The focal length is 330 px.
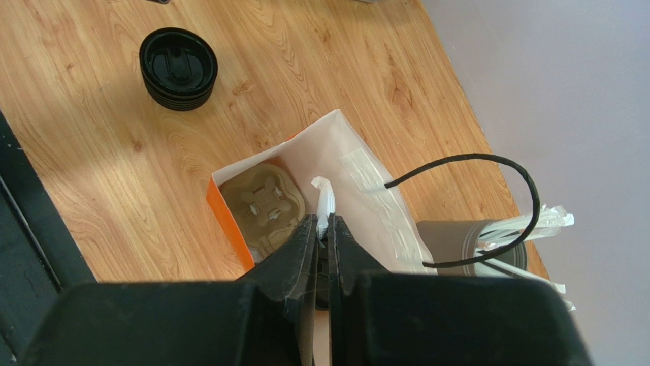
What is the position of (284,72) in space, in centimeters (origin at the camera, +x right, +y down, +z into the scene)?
(-6.0, -17.8, 53.3)

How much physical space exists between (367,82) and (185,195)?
363 mm

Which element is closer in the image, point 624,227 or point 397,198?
point 397,198

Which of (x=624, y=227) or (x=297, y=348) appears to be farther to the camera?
(x=624, y=227)

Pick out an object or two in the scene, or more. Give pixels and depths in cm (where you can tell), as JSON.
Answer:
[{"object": "brown cardboard cup carrier", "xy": [263, 202], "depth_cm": 45.7}, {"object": "white straw", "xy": [325, 200]}]

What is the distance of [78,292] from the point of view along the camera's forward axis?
3.4 cm

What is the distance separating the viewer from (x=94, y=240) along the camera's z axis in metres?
0.41

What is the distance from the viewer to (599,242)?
57.1cm

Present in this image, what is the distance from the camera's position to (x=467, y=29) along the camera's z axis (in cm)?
60.3

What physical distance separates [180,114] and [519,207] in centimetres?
66.8

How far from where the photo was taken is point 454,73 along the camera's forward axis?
2.179ft

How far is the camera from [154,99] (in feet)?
1.51

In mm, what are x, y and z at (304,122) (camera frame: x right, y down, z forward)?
(-27, -97, 537)

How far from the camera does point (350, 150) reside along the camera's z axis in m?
0.28

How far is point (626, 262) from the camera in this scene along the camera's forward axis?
0.55 m

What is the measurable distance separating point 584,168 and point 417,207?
0.28 m

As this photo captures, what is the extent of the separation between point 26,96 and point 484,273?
25.70 inches

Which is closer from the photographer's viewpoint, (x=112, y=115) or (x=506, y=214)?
(x=112, y=115)
